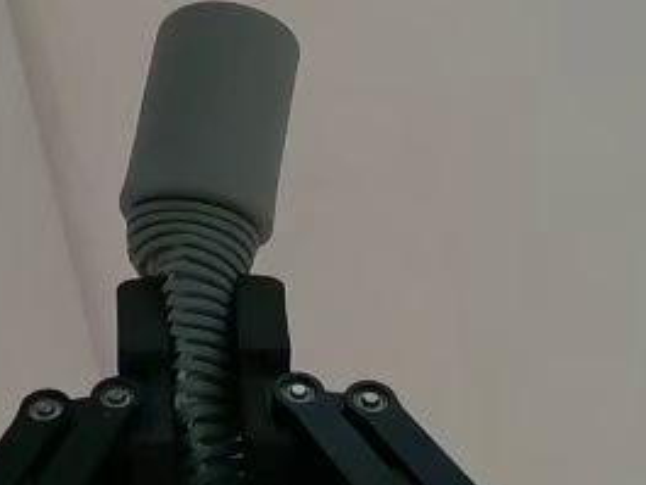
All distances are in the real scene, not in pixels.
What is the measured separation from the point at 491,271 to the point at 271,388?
0.27 metres

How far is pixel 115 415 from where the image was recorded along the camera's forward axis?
0.476 feet

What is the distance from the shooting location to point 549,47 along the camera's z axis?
0.40 m

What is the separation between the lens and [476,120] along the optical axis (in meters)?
0.41

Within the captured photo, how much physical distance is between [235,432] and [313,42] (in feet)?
0.97

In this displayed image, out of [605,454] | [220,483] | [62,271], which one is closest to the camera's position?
[220,483]

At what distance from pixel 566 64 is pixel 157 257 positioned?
0.914 ft

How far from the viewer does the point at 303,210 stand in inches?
16.76

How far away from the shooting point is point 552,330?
405 millimetres

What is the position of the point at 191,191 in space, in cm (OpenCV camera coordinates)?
(-2.3, -0.9, 16.6)

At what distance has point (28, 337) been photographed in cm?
30.2

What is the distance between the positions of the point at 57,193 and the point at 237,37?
0.608ft

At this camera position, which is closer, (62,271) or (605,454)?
(62,271)

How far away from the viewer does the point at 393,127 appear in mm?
418

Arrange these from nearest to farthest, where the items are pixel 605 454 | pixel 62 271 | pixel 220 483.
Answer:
pixel 220 483, pixel 62 271, pixel 605 454

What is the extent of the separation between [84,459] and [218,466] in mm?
23

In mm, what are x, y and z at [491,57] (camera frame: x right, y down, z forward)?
(68, -77, 409)

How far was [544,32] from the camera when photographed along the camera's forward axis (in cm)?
40.5

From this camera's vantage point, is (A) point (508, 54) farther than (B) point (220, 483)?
Yes

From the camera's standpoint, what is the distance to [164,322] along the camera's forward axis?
160mm

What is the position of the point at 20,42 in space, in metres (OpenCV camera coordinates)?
(-0.110, -0.073, 0.335)

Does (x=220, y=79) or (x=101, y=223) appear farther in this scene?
(x=101, y=223)
